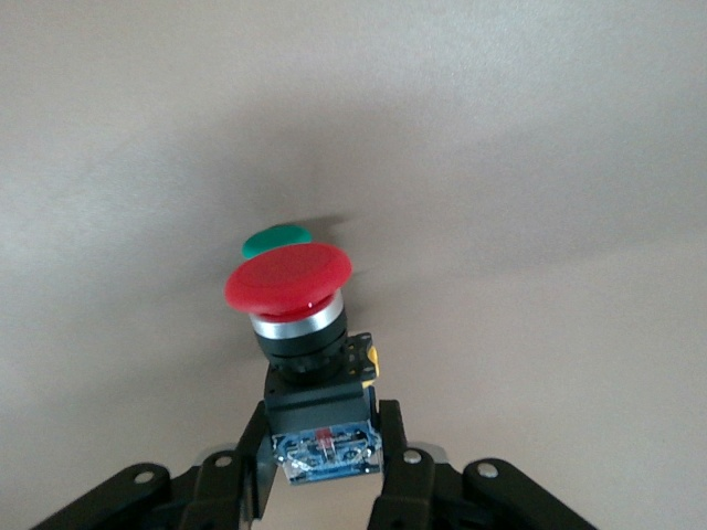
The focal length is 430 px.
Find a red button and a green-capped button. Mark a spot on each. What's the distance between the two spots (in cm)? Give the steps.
Red button: at (285, 281), depth ~ 12.8 cm
Green-capped button: at (283, 234), depth ~ 24.0 cm
Difference across the image ~ 3.0 cm
Depth difference = 24.0 - 12.8 = 11.2 cm
Straight-line distance = sqrt(difference across the image**2 + depth difference**2) = sqrt(3.0**2 + 11.2**2) = 11.6 cm
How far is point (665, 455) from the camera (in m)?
0.305
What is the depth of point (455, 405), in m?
0.297
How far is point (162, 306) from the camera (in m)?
0.278
